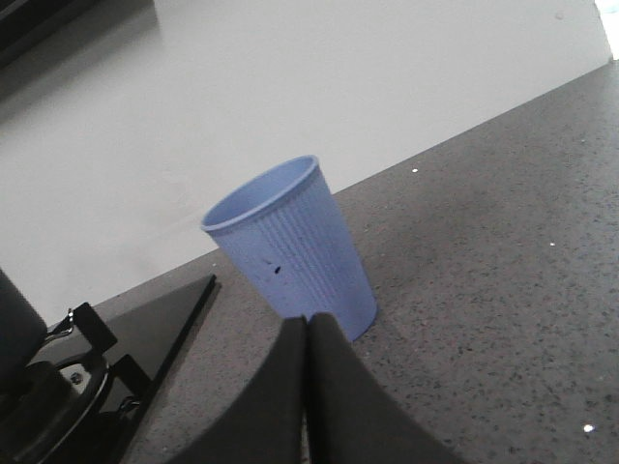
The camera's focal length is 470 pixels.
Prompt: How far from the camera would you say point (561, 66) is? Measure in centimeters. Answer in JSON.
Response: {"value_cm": 50.7}

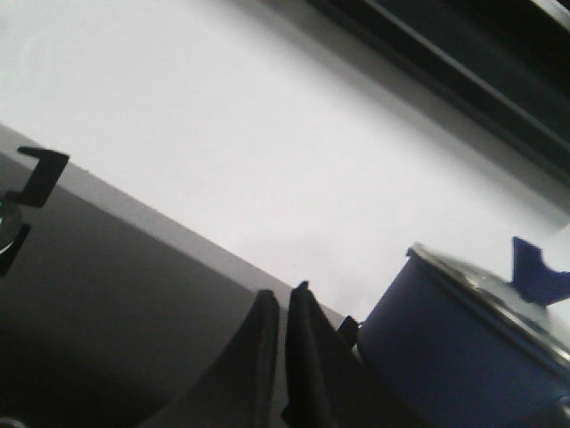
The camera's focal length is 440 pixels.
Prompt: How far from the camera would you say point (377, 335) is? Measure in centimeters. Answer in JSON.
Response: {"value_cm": 31.8}

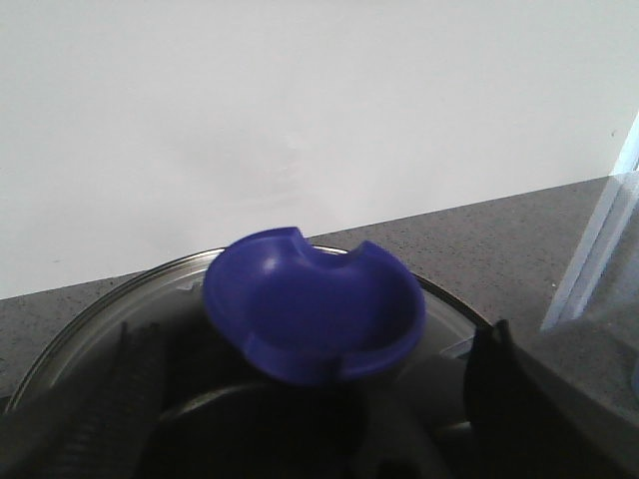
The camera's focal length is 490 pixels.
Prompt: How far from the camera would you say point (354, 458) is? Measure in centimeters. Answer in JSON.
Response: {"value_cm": 9.8}

